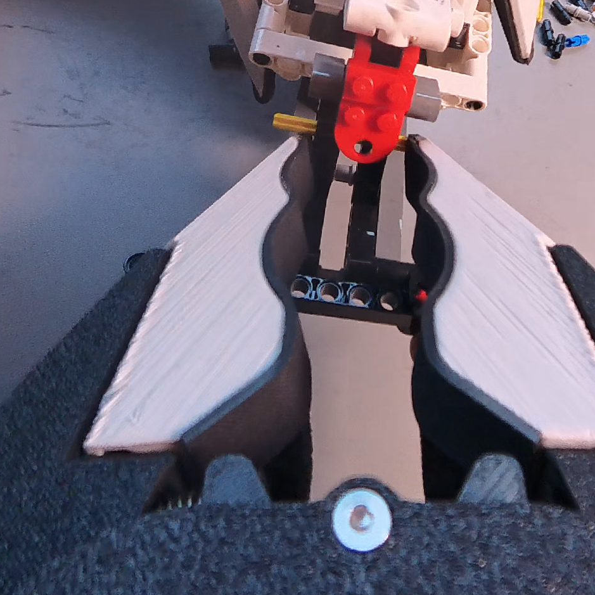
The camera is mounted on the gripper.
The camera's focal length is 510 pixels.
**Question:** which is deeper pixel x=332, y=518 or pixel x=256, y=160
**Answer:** Pixel x=256, y=160.

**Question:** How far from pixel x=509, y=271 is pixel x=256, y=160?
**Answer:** Roughly 5.6 inches.

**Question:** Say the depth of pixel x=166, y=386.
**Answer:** Roughly 3.0 inches.

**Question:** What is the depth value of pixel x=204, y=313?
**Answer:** Roughly 3.3 inches.

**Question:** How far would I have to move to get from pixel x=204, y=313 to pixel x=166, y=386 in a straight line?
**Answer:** Roughly 0.5 inches.

